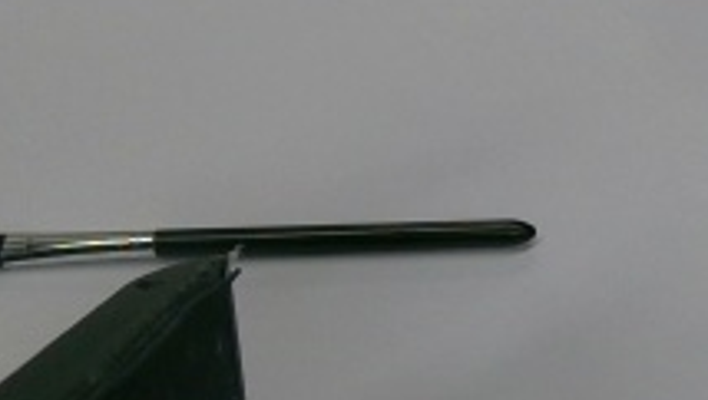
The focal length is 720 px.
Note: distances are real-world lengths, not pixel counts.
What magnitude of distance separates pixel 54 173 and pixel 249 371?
94 millimetres

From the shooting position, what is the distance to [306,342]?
187 millimetres

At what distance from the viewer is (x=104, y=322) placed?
8.3cm

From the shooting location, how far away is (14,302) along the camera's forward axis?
0.673ft

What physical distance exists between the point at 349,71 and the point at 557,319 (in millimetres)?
115

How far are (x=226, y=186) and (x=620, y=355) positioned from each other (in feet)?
0.40

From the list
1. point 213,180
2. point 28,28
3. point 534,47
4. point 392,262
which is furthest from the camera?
point 28,28

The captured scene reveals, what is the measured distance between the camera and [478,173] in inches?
8.49

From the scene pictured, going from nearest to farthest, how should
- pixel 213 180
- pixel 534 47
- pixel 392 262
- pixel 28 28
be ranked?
pixel 392 262 < pixel 213 180 < pixel 534 47 < pixel 28 28

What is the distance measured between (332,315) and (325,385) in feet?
0.06

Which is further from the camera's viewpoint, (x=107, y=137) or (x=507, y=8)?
(x=507, y=8)

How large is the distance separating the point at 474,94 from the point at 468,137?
0.064ft

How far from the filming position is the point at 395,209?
210mm

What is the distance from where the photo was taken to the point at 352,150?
0.23 meters

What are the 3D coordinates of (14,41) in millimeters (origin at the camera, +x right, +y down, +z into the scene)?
(-114, -54, 275)

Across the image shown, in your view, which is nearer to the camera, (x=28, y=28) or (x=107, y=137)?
(x=107, y=137)

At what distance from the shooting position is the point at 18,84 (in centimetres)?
26.1

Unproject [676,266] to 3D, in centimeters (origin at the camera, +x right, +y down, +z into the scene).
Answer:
(8.9, 1.8, 18.7)

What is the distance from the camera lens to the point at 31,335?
198 millimetres

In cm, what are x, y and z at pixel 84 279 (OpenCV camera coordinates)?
(-7.1, 2.2, 20.8)

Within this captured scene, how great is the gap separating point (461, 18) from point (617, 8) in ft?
0.19

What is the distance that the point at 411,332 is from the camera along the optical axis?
7.27 inches

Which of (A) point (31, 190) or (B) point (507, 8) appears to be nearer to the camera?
(A) point (31, 190)
